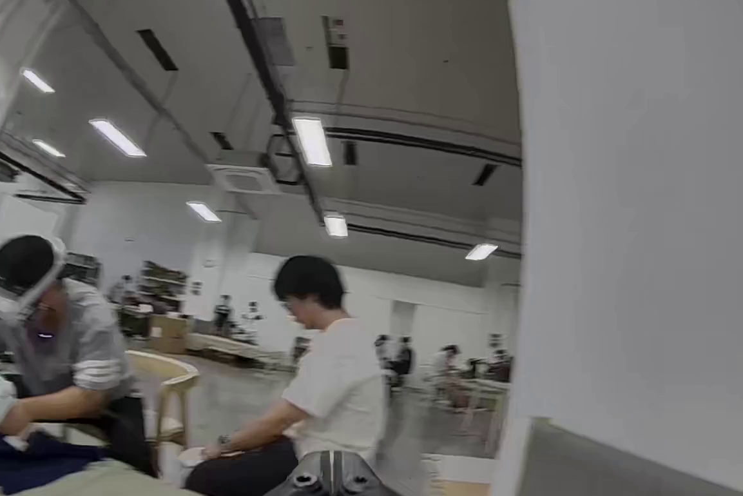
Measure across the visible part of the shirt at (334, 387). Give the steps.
Actual size ≈ 29.9 cm
Opposite edges: (288, 385), (385, 391)
Size in pixels = √((385 − 288)² + (391 − 385)²) = 97 px
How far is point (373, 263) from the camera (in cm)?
893.7
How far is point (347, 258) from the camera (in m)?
9.005
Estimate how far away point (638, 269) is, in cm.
62.7
